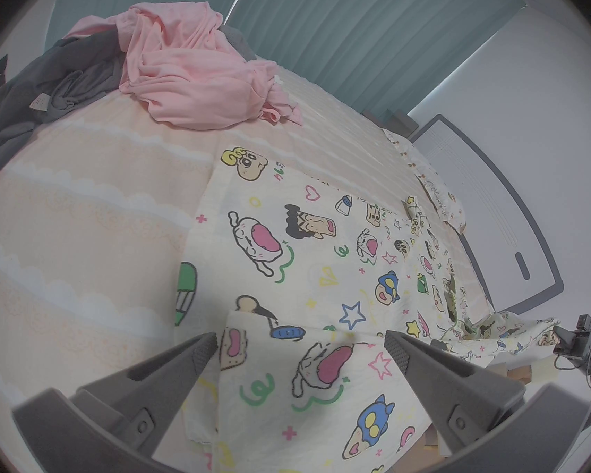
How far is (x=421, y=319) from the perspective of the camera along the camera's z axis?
0.204 metres

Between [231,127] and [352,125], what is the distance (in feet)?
2.037

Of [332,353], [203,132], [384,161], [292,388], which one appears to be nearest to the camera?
[292,388]

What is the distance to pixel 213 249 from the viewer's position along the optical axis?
11.8cm

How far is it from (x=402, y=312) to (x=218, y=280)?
0.665ft

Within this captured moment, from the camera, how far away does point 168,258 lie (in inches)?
3.98

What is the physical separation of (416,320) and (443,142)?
1.560m

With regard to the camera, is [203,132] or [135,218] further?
[203,132]

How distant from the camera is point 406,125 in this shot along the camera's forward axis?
125.1 cm

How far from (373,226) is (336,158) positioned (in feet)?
0.527

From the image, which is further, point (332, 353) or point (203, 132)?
point (203, 132)

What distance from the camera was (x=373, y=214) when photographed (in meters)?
0.271

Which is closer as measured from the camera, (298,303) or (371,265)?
(298,303)

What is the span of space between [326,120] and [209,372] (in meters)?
0.571

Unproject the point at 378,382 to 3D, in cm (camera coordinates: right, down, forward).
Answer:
(6.2, 10.8, 10.1)

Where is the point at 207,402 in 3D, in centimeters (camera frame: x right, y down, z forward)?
(-4.6, 8.4, 6.5)

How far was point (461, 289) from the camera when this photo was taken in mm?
343

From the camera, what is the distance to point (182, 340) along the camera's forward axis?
0.259 feet

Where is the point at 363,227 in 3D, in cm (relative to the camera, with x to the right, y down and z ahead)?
(9.4, -1.4, 24.1)

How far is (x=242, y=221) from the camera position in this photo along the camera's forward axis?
143 millimetres

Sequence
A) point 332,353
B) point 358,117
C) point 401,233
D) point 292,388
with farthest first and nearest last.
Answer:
point 358,117
point 401,233
point 332,353
point 292,388

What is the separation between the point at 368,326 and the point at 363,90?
1.741 m

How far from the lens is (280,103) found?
26.2cm
